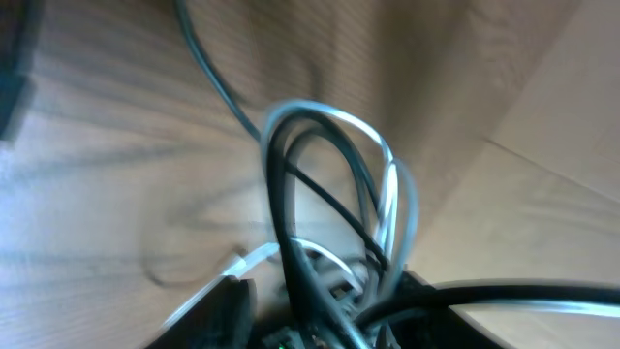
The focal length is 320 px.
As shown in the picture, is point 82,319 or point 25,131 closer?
point 25,131

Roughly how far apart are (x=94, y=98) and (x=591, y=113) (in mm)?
821

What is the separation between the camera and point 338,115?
24.4cm

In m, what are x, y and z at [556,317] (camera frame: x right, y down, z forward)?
(0.505, 0.293, 0.644)

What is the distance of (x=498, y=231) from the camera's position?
71.2 centimetres

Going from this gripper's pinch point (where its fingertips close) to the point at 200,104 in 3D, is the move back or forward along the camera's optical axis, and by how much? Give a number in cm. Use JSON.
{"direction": "forward", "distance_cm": 5.9}

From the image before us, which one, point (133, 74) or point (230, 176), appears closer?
point (133, 74)

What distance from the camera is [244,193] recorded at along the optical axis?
216mm

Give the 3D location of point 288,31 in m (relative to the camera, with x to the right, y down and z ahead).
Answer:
(-0.013, -0.077, 0.167)

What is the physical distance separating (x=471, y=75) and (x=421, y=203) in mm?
271

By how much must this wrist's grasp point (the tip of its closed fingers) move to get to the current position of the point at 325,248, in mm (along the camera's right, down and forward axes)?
(16, 48, 256)

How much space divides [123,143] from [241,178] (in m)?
0.079

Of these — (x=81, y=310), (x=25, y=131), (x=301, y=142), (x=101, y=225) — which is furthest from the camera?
(x=301, y=142)

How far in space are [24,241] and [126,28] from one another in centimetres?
9.9

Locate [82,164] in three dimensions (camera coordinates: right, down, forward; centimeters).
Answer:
(-9.7, -0.5, 13.1)

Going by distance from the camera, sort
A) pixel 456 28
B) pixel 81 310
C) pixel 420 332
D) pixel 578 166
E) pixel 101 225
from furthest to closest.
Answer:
1. pixel 578 166
2. pixel 456 28
3. pixel 81 310
4. pixel 101 225
5. pixel 420 332

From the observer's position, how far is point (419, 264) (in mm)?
819

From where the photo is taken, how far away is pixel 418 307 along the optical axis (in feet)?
0.218

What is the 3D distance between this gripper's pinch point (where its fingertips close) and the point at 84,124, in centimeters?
10.8

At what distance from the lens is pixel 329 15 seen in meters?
0.181

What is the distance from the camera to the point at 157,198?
168 mm

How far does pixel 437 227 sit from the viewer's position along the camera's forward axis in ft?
2.604

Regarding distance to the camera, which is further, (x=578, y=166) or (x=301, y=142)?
(x=578, y=166)

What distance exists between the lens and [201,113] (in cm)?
15.8

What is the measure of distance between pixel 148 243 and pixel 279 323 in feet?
0.776

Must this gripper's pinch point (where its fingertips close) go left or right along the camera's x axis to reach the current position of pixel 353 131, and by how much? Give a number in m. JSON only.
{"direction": "right", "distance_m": 0.036}

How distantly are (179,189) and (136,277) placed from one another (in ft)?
0.210
